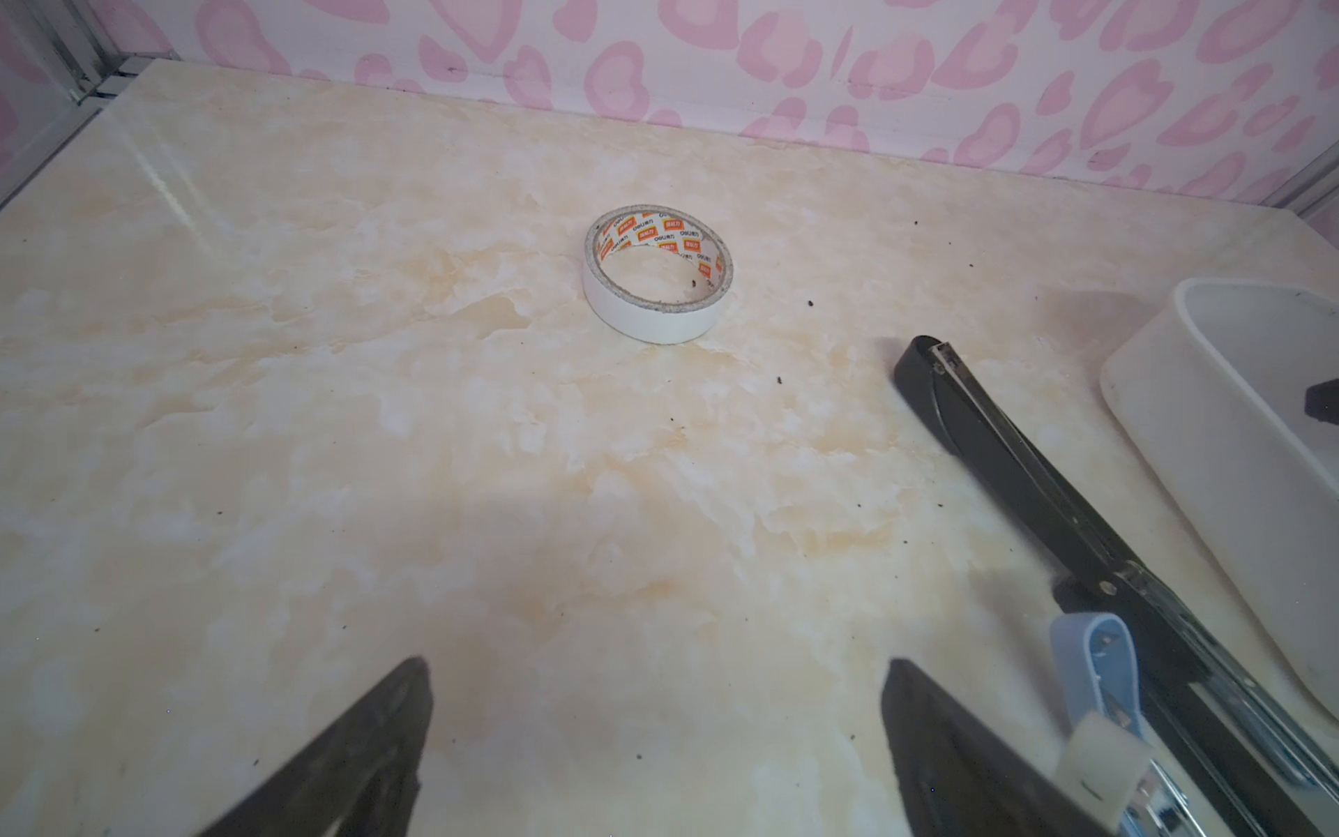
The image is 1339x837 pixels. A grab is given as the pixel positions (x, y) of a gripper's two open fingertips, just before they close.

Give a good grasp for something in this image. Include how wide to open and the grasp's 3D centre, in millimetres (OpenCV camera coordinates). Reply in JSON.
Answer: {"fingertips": [[694, 290], [741, 301]], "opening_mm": 31, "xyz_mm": [42, -72, 299]}

